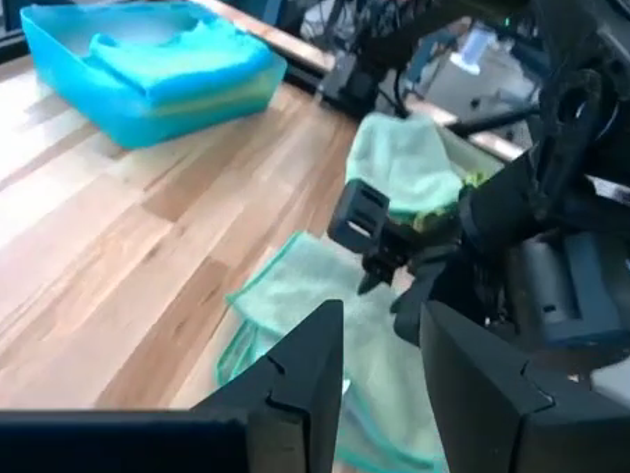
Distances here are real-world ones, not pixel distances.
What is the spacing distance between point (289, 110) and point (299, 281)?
332 mm

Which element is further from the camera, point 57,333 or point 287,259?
point 287,259

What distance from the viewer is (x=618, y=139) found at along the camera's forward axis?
0.201m

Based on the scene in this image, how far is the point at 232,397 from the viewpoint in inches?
2.41

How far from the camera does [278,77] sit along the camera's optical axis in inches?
24.70

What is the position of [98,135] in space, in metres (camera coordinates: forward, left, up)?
(0.502, 0.232, 0.108)

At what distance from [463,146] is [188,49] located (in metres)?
0.412

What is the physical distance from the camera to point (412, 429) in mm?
361

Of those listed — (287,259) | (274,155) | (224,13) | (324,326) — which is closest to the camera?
(324,326)

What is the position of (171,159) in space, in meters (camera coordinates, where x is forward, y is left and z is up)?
(0.513, 0.158, 0.085)

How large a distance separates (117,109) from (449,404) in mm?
491

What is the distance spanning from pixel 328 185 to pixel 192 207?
0.588 feet

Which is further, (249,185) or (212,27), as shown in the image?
(212,27)

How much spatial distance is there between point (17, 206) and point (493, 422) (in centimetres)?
44.1

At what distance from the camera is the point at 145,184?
471 millimetres

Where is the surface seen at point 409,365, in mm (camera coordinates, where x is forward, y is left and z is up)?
(408, -87, -119)

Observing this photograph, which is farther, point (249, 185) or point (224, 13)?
point (224, 13)

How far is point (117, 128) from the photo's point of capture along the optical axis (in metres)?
0.496

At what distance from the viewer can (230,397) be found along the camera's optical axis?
0.061 m

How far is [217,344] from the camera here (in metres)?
0.366

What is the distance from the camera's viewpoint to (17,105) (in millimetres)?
495

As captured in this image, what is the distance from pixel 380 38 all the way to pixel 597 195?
1.680 feet

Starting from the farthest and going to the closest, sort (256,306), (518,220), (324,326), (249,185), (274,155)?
(274,155)
(249,185)
(256,306)
(518,220)
(324,326)
